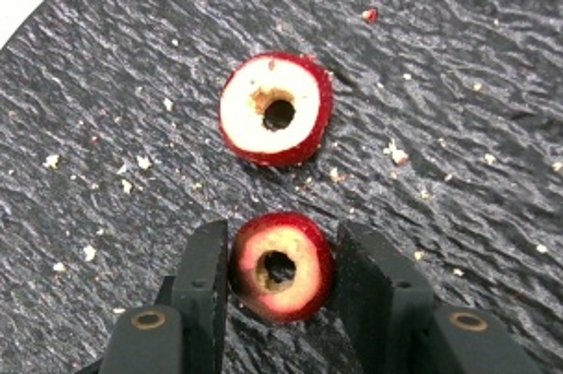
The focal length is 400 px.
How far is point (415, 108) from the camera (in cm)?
10.8
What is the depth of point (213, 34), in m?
0.123
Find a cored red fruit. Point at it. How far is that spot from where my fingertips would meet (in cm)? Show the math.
Where the fingertips would meet: pixel (278, 245), depth ~ 11.2 cm
Cored red fruit: pixel (282, 258), depth ~ 9.1 cm
Ahead = object depth - fingertip depth = 9.1 - 11.2 = -2.1 cm
Right of the fingertips ~ -0.1 cm
Down from the fingertips ~ 0.2 cm
Total distance = sqrt(ahead**2 + right**2 + down**2) = sqrt((-2.1)**2 + (-0.1)**2 + 0.2**2) = 2.1 cm
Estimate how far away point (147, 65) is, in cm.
12.8
